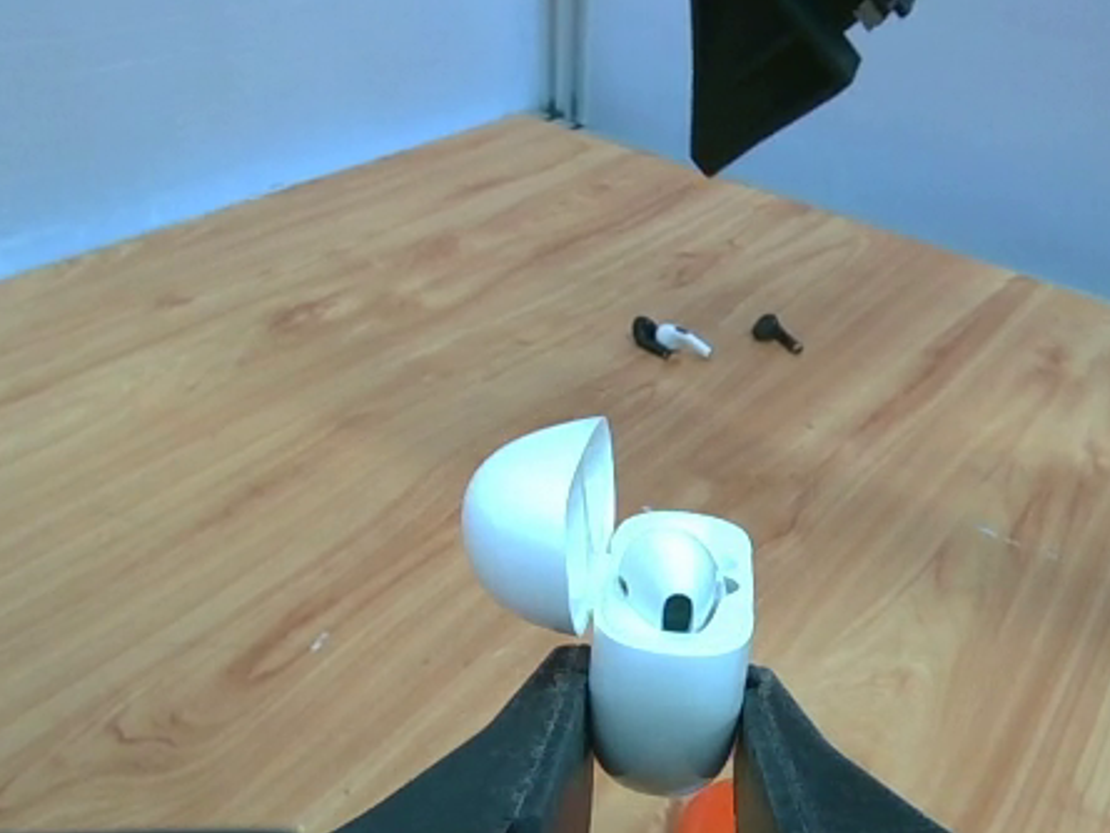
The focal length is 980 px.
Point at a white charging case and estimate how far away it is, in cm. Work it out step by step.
Location: (545, 547)
Endpoints: (531, 434), (733, 737)
Apparent size = √((733 − 531)² + (737 − 434)²) = 364 px
True size ≈ 4.7 cm
Depth = focal length × true size ÷ apparent size = 980 × 4.7 ÷ 364 = 12.7 cm
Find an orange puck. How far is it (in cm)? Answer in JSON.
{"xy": [707, 824], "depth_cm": 29.1}
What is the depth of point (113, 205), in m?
0.608
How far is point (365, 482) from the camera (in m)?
0.431
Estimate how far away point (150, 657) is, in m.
0.345
